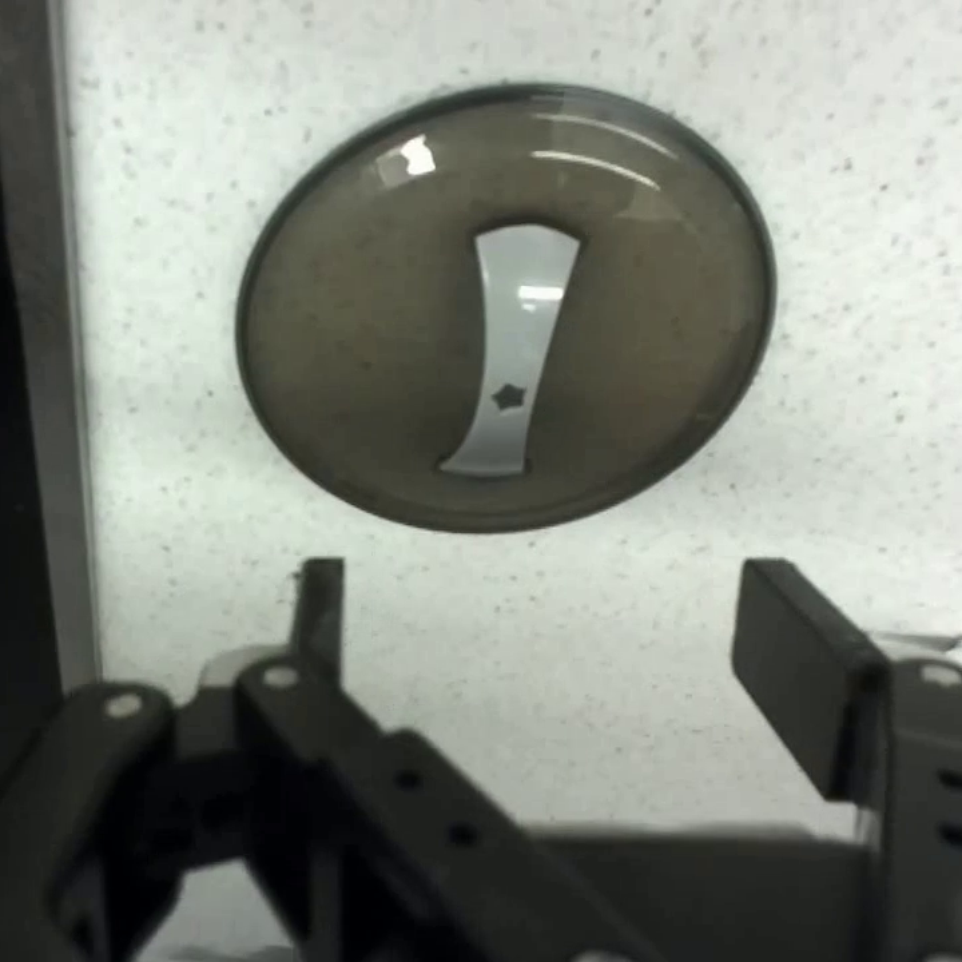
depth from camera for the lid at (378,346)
about 0.200 m

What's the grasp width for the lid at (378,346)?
about 0.106 m

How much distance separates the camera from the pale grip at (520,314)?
about 0.188 m

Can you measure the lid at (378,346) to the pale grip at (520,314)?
about 0.030 m

